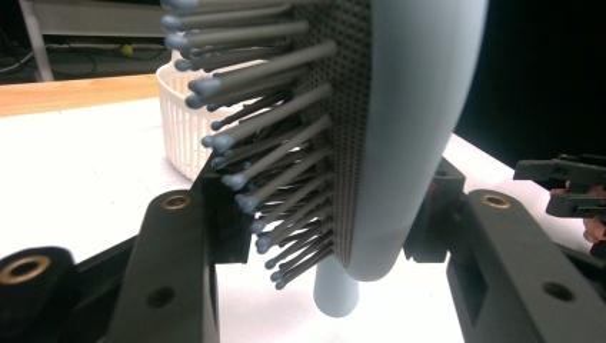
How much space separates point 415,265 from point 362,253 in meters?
0.24

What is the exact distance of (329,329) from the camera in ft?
0.76

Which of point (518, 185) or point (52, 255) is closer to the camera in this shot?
point (52, 255)

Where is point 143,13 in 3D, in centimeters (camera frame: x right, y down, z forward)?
(-77.3, -76.6, 148.9)

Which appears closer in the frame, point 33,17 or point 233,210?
point 233,210

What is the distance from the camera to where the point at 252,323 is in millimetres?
218

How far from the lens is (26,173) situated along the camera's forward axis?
0.26 metres

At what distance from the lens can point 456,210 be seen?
0.09 m

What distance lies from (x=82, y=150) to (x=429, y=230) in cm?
32.6

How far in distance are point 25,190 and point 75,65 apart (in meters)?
1.77

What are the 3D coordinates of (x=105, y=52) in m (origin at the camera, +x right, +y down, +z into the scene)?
(-1.156, -0.699, 1.794)

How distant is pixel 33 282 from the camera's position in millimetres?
56

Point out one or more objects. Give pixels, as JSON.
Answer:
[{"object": "grey bristles", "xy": [279, 143]}]

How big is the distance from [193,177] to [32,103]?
0.23 meters

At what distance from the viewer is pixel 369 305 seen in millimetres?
255

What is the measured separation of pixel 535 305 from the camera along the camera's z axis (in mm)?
50

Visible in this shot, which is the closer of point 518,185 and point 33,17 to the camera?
point 518,185

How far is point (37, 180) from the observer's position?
0.26 metres
